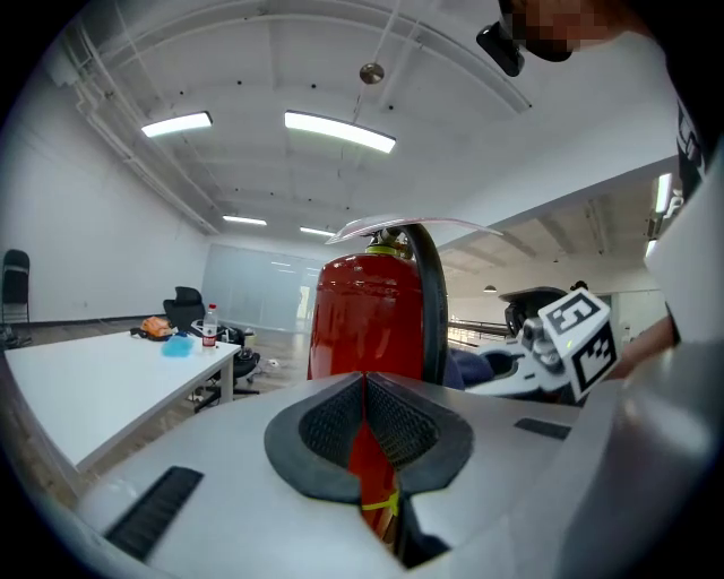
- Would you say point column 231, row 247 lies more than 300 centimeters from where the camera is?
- Yes.
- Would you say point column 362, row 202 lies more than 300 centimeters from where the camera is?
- Yes.
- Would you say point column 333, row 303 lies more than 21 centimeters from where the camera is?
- No.
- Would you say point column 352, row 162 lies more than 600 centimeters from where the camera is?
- No.
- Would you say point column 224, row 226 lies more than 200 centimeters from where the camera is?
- Yes.
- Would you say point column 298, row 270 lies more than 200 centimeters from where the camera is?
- Yes.
